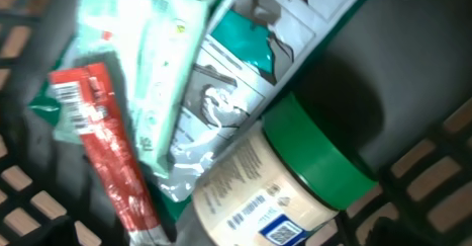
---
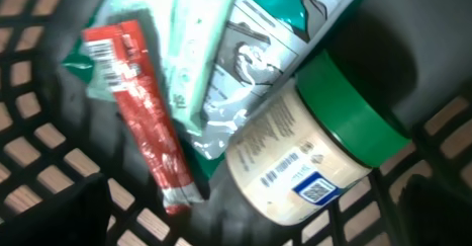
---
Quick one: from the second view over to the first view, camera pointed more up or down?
Up

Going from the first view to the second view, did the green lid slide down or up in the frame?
Up

